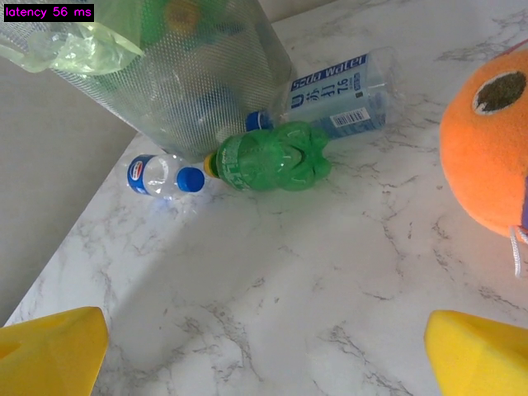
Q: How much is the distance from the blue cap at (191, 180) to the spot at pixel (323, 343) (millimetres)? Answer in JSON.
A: {"estimate_mm": 236}
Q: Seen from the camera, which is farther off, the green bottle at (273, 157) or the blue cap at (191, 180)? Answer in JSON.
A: {"estimate": "blue cap"}
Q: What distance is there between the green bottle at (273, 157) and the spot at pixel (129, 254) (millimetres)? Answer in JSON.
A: {"estimate_mm": 266}
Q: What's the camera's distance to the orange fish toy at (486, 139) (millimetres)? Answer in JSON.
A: {"estimate_mm": 149}
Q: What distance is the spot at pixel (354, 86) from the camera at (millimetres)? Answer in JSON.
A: {"estimate_mm": 269}
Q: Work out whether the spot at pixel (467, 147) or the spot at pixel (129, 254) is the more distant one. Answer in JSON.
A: {"estimate": "spot at pixel (129, 254)"}
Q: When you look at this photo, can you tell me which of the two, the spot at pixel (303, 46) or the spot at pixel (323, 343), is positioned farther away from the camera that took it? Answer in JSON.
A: {"estimate": "spot at pixel (303, 46)"}
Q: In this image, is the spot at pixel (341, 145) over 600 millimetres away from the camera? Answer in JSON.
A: {"estimate": false}
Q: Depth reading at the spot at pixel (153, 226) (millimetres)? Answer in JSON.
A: {"estimate_mm": 434}
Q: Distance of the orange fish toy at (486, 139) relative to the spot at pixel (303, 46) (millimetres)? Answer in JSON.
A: {"estimate_mm": 372}
